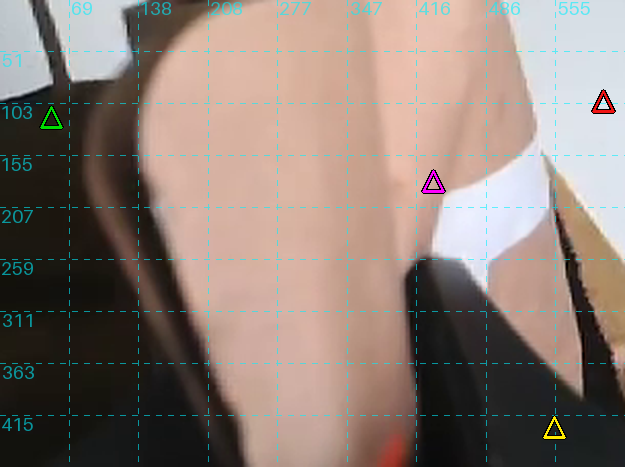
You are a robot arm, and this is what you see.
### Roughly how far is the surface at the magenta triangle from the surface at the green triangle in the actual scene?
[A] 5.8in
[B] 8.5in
[A] 5.8in

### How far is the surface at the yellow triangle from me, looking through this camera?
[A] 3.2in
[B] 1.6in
[A] 3.2in

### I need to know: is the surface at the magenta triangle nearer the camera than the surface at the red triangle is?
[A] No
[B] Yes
[B] Yes

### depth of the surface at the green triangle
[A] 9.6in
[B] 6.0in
[A] 9.6in

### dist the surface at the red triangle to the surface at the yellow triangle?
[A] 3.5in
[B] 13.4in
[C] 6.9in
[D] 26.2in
[D] 26.2in

